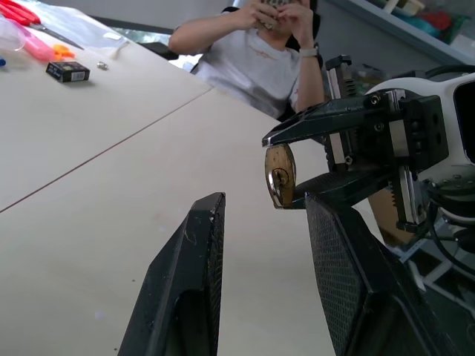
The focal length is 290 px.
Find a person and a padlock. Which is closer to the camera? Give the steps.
Person: at (259, 52), depth ≈ 98.8 cm
Padlock: at (280, 176), depth ≈ 11.7 cm
Compare the depths: 11.7 < 98.8
Answer: padlock
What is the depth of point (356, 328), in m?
0.063
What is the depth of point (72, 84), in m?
0.384
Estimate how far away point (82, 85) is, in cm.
39.3
